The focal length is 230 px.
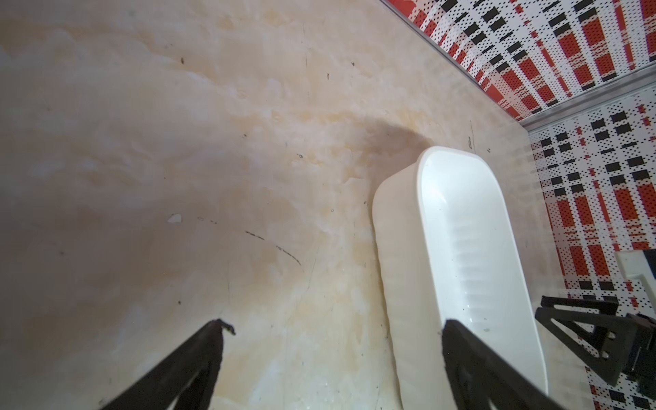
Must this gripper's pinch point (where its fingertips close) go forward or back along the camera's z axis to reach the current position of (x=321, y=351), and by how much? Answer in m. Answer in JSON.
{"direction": "forward", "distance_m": 0.075}

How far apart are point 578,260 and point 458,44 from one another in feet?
1.864

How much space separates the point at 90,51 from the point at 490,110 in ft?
2.011

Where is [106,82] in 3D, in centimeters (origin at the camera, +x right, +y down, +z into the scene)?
(-12.6, -6.3, 12.9)

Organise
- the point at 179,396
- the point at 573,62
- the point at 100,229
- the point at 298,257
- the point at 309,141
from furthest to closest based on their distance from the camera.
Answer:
1. the point at 573,62
2. the point at 309,141
3. the point at 298,257
4. the point at 100,229
5. the point at 179,396

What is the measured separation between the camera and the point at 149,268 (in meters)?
0.123

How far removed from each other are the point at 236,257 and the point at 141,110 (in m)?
0.099

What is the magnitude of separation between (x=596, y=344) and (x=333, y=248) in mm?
402

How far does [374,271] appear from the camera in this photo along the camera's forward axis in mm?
213

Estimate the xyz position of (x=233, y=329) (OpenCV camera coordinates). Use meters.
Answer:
(-0.059, 0.072, 0.140)

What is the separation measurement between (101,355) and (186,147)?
108 millimetres

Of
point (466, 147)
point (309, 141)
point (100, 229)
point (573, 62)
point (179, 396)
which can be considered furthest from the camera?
point (573, 62)

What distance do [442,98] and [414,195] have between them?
27.8cm

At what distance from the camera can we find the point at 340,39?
10.02 inches

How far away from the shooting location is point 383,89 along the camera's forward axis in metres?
0.282

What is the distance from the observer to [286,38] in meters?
0.211

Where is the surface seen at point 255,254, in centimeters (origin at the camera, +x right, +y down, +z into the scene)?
(-5.1, 3.2, 15.6)

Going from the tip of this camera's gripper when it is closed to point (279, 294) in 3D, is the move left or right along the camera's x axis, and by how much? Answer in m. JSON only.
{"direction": "left", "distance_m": 0.035}

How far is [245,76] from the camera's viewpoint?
0.179 m

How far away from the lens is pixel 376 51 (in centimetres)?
28.9

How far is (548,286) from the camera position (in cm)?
47.5

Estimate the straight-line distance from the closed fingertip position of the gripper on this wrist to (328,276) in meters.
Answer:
0.091

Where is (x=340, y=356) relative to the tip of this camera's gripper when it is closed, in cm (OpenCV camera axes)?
(0.9, 5.9, 8.2)

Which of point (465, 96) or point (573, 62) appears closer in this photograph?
point (465, 96)

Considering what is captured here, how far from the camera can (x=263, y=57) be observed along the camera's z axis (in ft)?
0.630

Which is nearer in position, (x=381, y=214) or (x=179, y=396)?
(x=179, y=396)
